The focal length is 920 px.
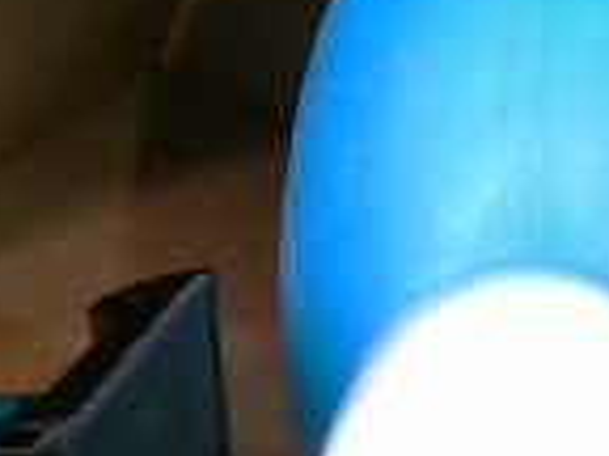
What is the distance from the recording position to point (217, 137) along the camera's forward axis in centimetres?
23.2

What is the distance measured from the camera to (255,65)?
25.4cm

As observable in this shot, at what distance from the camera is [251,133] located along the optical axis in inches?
9.56

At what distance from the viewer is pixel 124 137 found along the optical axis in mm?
210

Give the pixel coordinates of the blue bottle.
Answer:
(543, 158)
